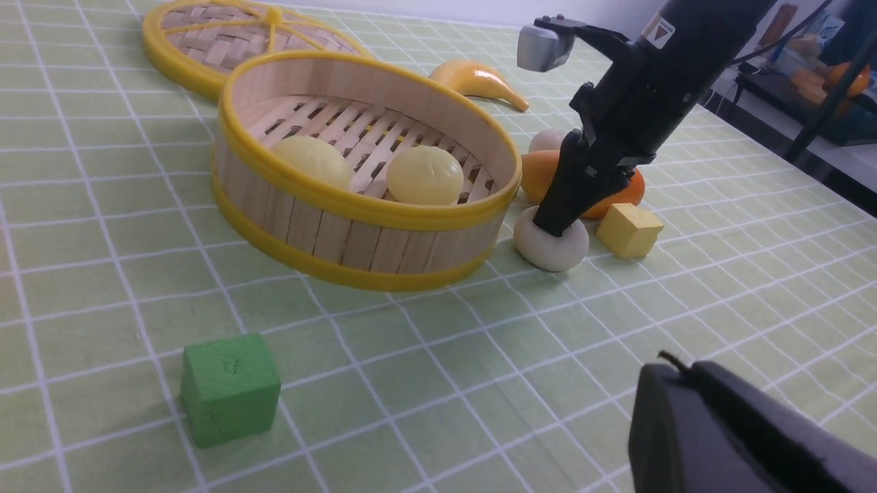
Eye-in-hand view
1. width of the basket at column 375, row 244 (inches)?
7.7 in, roughly.
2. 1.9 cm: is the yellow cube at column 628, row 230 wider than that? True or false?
True.
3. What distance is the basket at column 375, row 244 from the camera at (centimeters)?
Around 38.2 cm.
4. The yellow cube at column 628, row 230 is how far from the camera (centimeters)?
It's 52.1 cm away.
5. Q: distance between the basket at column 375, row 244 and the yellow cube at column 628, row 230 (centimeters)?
I'd say 24.2 cm.
